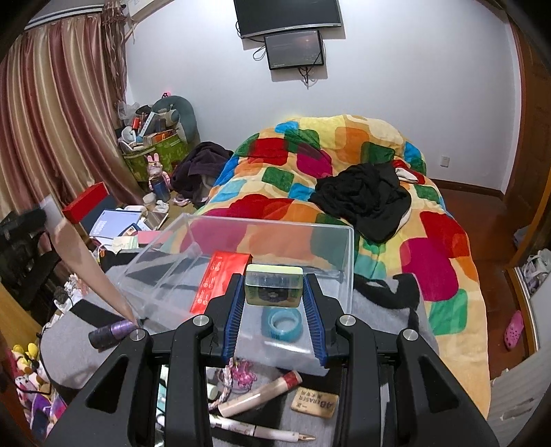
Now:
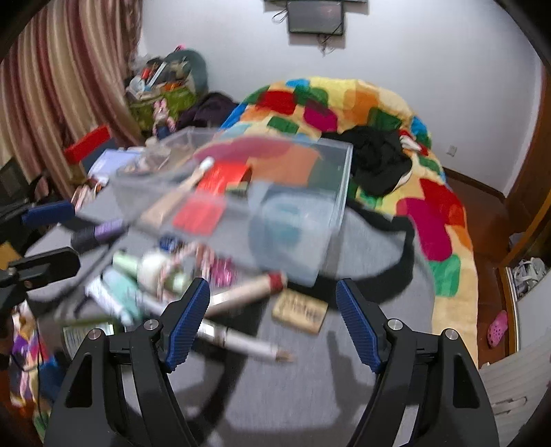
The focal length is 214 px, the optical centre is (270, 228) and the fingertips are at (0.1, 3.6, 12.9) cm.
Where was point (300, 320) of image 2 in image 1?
[315, 409]
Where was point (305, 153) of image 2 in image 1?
[306, 236]
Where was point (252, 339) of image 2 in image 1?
[277, 430]
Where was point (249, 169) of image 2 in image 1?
[250, 256]
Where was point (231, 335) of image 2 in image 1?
[259, 430]
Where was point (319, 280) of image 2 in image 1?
[330, 370]
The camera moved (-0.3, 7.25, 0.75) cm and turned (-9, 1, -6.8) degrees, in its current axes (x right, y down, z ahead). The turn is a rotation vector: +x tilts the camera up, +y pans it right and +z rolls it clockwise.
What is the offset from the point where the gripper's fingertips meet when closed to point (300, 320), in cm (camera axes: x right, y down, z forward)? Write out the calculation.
Match in image 1: (315, 409)
Lens distortion: too large to triangulate
Depth ~ 15.1 cm
Right of the camera ~ 2.2 cm
Down from the camera ~ 7.1 cm
From the fingertips = (right, down, depth) - fingertips = (2.2, 7.1, 15.1) - (0.1, 3.6, 12.9) = (2.1, 3.5, 2.2) cm
Between the fingers? no
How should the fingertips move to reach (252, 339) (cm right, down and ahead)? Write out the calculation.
Match in image 1: (277, 430)
Lens distortion: too large to triangulate
Depth ~ 14.0 cm
Right of the camera ~ -1.3 cm
Down from the camera ~ 8.1 cm
From the fingertips = (right, down, depth) - fingertips = (-1.3, 8.1, 14.0) - (0.1, 3.6, 12.9) = (-1.4, 4.5, 1.1) cm
Between the fingers? no
